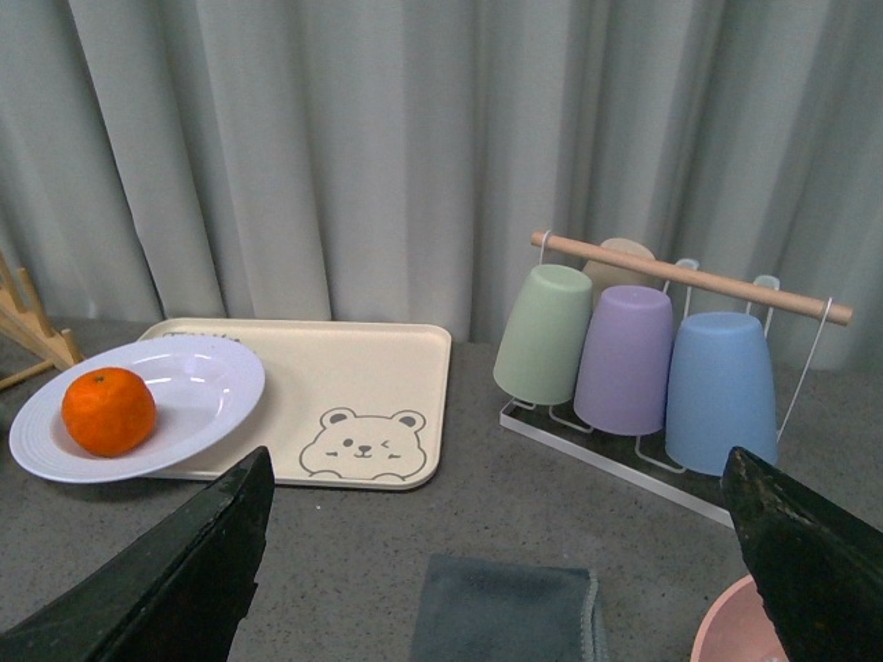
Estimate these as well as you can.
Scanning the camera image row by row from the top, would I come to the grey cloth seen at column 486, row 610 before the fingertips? No.
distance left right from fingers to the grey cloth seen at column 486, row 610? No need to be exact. The side-to-side move that centers the gripper on the grey cloth is 2cm right.
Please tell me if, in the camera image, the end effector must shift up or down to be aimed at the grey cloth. To line up on the grey cloth, the camera view shows the gripper should go down.
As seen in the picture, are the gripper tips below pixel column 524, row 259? Yes.
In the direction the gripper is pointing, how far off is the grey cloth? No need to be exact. The axial distance from the jaws to the grey cloth is 15cm.
